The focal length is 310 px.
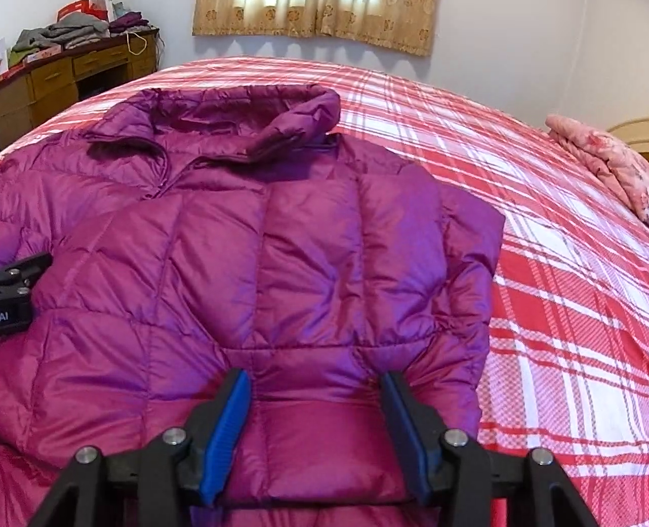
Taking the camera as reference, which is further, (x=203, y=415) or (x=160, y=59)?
(x=160, y=59)

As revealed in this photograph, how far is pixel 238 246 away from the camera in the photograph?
0.130 m

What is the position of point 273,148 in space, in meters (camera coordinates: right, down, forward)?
(-0.030, -0.071, 0.180)

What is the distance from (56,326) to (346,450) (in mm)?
120

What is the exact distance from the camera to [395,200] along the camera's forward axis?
155 mm

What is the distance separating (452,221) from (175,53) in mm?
2397

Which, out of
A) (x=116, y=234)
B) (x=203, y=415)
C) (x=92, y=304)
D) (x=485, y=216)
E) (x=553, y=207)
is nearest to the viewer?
(x=203, y=415)

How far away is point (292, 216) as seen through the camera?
0.143 metres

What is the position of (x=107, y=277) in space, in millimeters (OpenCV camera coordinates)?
(-93, 3, 110)

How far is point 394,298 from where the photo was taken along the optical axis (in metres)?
0.116

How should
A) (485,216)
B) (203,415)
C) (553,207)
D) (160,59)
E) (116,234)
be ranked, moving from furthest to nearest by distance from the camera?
(160,59) → (553,207) → (485,216) → (116,234) → (203,415)

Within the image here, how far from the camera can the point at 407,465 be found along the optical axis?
69 millimetres

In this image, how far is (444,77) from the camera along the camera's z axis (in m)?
1.588

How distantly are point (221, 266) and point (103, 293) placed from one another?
0.174 feet

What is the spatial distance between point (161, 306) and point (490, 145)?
51.9 centimetres

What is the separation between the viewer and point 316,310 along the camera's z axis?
0.380 ft

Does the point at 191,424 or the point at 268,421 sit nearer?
the point at 191,424

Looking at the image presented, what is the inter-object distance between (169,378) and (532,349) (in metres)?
0.181

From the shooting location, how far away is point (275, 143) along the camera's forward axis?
178 millimetres

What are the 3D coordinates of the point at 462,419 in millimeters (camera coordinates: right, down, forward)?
(48, 51, 88)

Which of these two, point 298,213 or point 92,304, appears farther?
point 298,213

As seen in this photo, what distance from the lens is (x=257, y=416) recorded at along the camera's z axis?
0.096 m

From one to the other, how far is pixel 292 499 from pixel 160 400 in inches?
2.23
